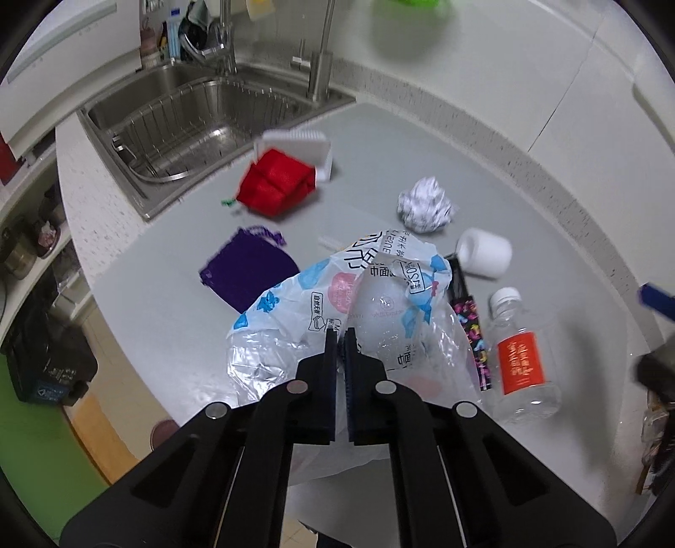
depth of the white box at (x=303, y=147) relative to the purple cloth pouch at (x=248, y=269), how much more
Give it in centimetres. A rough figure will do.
4

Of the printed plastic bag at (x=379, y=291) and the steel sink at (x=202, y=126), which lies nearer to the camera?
printed plastic bag

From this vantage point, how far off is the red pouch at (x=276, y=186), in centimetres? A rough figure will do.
21

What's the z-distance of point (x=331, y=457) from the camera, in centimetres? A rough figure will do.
11

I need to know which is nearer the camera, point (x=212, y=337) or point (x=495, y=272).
point (x=212, y=337)

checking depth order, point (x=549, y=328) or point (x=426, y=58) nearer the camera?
point (x=549, y=328)

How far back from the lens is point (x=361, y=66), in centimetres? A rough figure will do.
38

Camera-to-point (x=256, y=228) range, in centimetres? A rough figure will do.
22

